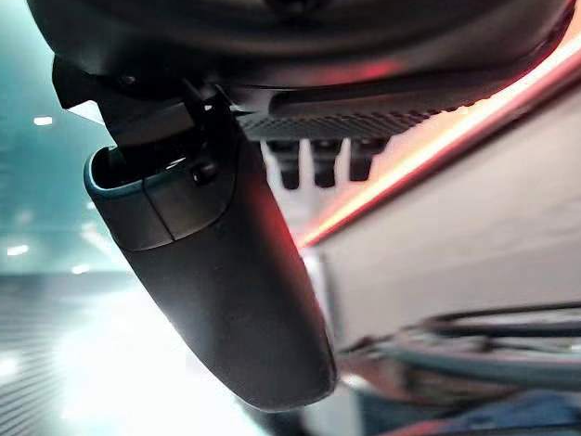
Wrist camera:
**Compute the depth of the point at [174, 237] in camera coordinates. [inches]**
2.4 in

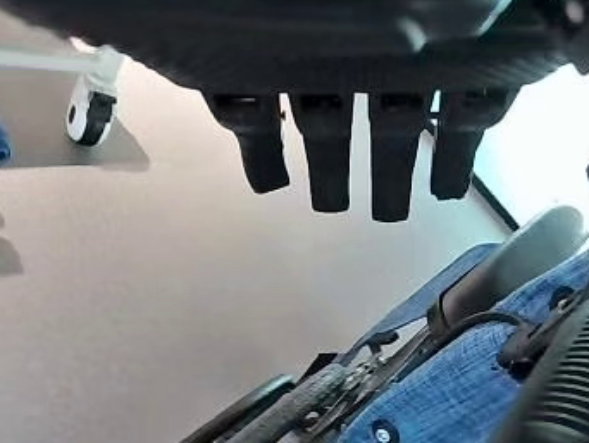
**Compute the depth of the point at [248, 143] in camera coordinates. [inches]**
5.7 in

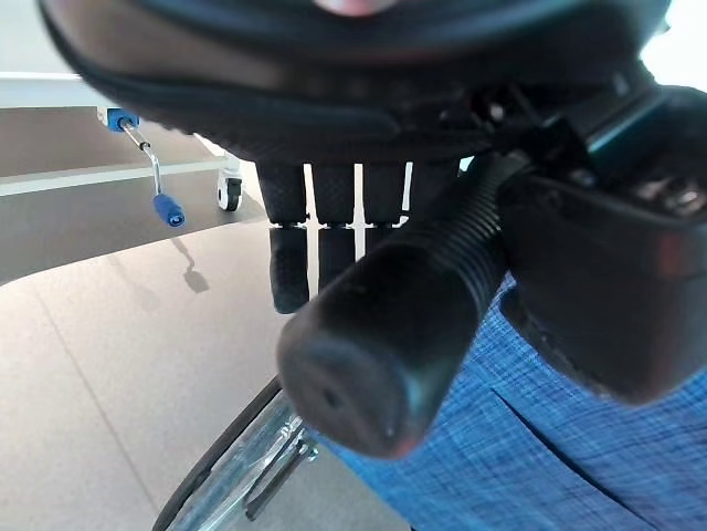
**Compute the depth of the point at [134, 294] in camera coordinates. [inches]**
30.1 in

